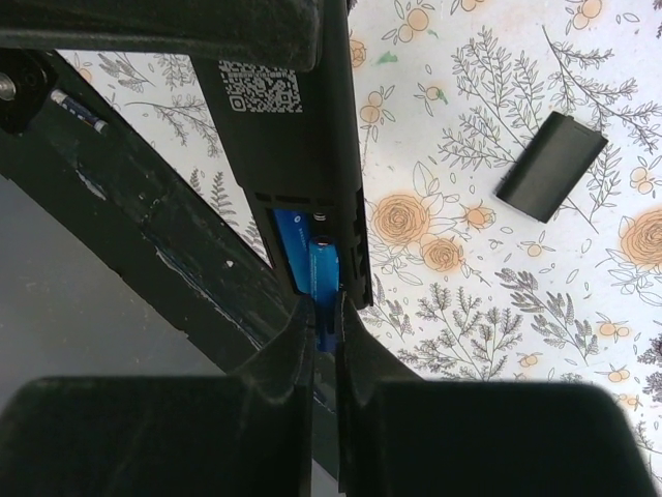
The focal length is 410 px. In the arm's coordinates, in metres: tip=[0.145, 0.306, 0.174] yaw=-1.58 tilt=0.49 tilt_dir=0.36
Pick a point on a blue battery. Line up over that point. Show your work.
Blue battery: at (325, 266)
Going straight down, the gripper lands at: (327, 305)
Gap right in the image ≈ 0.001 m
Gap up in the image ≈ 0.019 m
Image right, in the arm's axes = (cos(yaw), sin(yaw)) = (cos(-1.58), sin(-1.58)) = (-0.009, -1.000)
Image up, in the arm's axes = (-sin(yaw), cos(yaw)) = (1.000, -0.009)
Move = gap right × image right + gap up × image up = 0.001 × (-0.009, -1.000) + 0.019 × (1.000, -0.009) = (0.019, -0.001) m
Target = tip + move = (0.145, 0.306) + (0.019, -0.001) = (0.164, 0.305) m
Length of the move = √(0.019² + (-0.001)²) = 0.019 m
Lined up already (within 0.02 m)? 0.019 < 0.02, so yes
